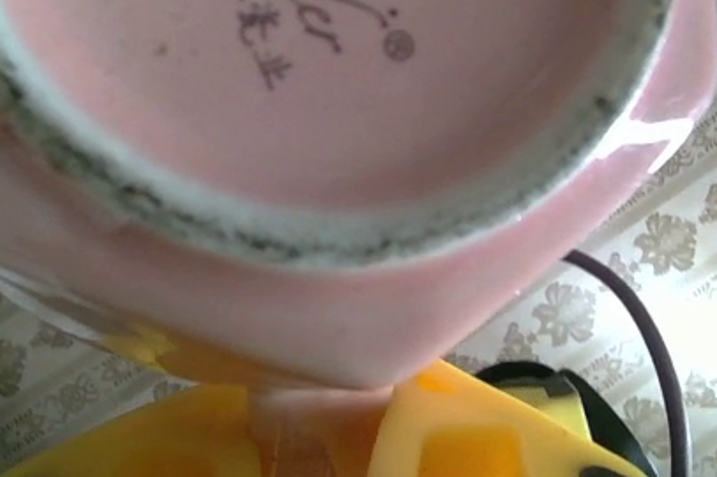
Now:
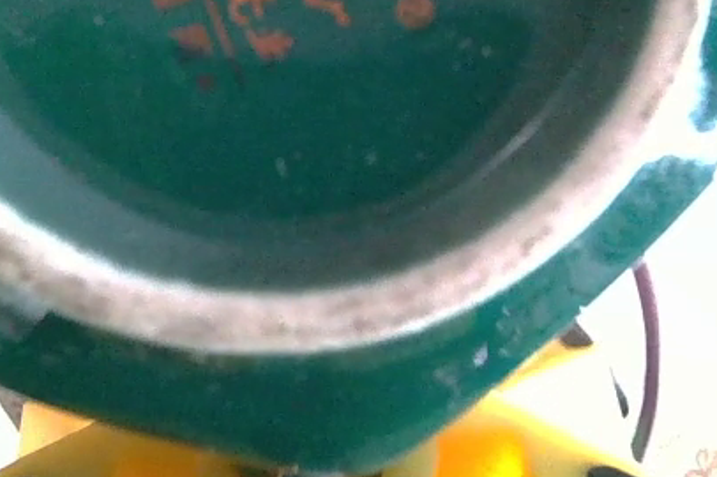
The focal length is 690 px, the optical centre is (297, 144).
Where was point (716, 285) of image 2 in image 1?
out of view
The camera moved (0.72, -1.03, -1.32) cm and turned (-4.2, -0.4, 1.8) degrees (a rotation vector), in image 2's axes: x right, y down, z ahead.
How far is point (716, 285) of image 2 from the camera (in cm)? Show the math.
In image 1: out of view, so can't triangulate
Depth by eye ≈ 74.5 cm
